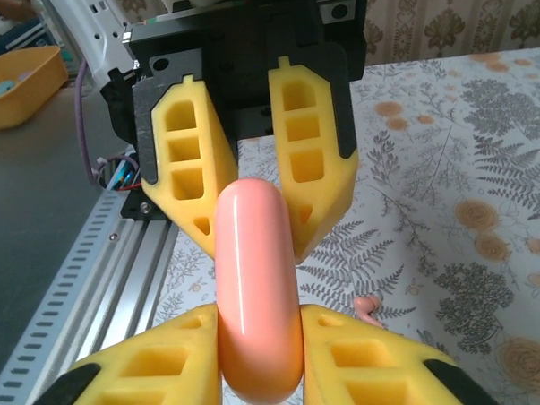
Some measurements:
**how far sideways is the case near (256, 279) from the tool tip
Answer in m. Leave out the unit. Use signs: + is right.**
-0.001

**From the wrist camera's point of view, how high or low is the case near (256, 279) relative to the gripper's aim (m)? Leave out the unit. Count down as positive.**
-0.018

